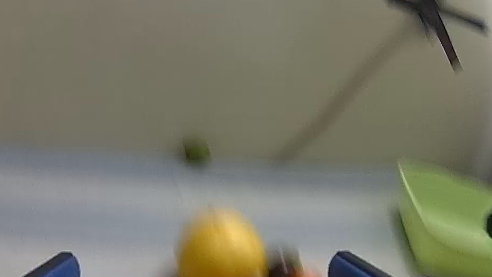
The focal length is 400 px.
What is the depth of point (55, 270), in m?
0.115
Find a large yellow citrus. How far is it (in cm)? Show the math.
Location: (221, 251)
Edge pixels: (180, 239), (266, 265)
Apparent size = sqrt((266 - 180)^2 + (265 - 239)^2) = 90 px
Real size: about 6.4 cm
Depth = focal length * real size / apparent size = 400 * 6.4 / 90 = 28.4 cm
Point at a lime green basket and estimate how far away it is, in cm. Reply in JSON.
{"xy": [444, 210], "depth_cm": 46.0}
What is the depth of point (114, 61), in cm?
42.1
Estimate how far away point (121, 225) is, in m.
0.351
